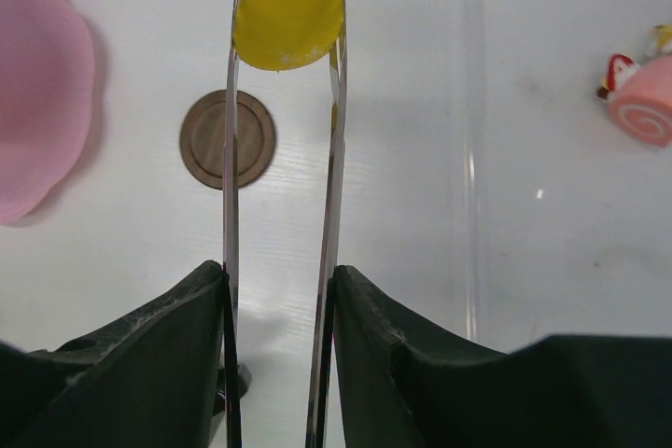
- Working left-to-right across the frame, which of the round yellow pastry near (288, 33) and the pink swirl roll near (645, 103) gets handled last, the pink swirl roll near (645, 103) or the round yellow pastry near (288, 33)?
- the pink swirl roll
- Which direction, left or right, must x grow across the image so that the pink swirl roll near (645, 103) gets a larger x than the round yellow pastry near (288, 33)?
- right
- First claim: the round yellow pastry near (288, 33) is closer to the camera than the pink swirl roll near (645, 103). Second claim: the pink swirl roll near (645, 103) is closer to the camera than the round yellow pastry near (288, 33). Which should be rejected, the first claim or the second claim?
- the second claim
- Would the pink swirl roll near (645, 103) need a longer hook than the round yellow pastry near (288, 33) to pull it in to the camera?
- yes
